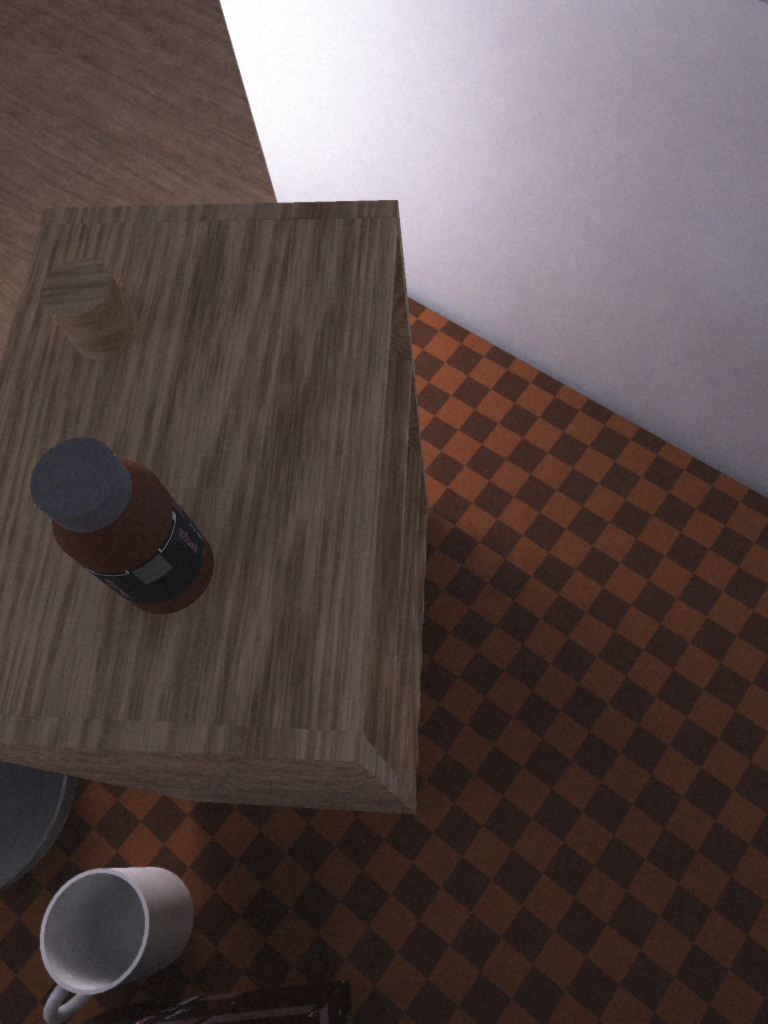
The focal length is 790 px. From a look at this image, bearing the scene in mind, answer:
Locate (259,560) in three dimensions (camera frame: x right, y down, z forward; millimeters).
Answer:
(-55, 21, 347)

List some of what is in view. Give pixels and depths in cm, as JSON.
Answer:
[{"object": "bottle", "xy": [122, 525], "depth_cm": 27.6}]

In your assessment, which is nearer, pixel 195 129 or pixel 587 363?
pixel 587 363

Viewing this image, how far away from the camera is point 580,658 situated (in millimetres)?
721

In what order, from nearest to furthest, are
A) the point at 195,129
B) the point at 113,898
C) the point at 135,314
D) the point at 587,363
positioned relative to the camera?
the point at 135,314, the point at 113,898, the point at 587,363, the point at 195,129

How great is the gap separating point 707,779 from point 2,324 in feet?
5.755

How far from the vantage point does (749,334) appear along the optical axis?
2.079ft

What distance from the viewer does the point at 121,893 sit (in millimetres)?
673

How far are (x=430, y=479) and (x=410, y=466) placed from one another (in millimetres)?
155

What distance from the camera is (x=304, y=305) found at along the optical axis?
1.315 ft

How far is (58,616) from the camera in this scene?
0.346 metres

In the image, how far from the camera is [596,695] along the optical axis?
0.707 meters

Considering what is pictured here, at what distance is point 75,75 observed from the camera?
2.144 m

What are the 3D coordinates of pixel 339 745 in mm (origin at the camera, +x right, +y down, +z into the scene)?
(-18, 92, 312)

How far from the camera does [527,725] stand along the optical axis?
2.302ft

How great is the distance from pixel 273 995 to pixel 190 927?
100 mm

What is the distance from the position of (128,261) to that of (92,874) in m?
0.446

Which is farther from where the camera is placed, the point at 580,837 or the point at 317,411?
the point at 580,837
